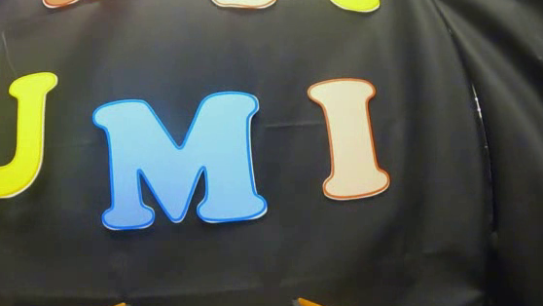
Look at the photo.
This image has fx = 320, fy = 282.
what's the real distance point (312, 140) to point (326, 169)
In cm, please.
7.7 cm.
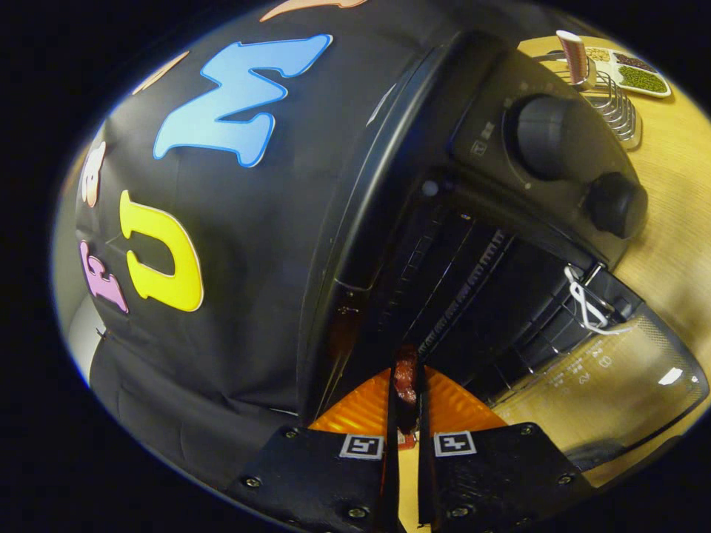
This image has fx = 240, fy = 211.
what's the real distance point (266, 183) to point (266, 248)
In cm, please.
14.1 cm.
